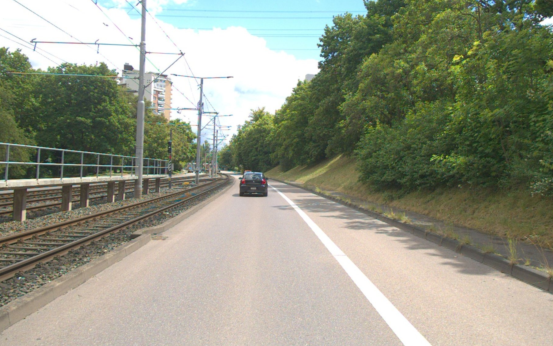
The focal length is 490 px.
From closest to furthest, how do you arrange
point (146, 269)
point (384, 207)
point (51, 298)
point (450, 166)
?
point (51, 298)
point (146, 269)
point (450, 166)
point (384, 207)

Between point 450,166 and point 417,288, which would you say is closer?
point 417,288

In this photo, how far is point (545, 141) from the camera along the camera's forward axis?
11891 millimetres

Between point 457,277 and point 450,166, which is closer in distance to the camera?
point 457,277

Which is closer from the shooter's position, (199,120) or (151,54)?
(151,54)

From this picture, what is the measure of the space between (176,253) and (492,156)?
10.00 m

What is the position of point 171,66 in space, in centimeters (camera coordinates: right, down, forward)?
(-539, -521, 2547)

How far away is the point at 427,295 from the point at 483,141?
29.6 ft

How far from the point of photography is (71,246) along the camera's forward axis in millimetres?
9352

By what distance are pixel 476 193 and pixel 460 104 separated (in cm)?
284

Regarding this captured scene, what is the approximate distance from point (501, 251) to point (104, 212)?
13.4 metres

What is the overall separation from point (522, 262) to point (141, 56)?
71.4 ft

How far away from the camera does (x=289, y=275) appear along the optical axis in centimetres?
756

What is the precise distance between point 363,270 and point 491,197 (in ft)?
24.8

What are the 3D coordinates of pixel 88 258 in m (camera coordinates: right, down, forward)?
(-3.09, 1.34, 8.21)

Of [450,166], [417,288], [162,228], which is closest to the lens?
[417,288]

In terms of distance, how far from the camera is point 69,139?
259 ft

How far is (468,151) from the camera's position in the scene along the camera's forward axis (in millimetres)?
15266

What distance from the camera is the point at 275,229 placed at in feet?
43.1

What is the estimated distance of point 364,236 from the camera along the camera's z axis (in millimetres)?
11900

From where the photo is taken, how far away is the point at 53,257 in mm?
8600

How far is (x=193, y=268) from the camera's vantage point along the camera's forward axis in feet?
26.0

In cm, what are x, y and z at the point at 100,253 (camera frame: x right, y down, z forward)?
(-306, 134, 869)
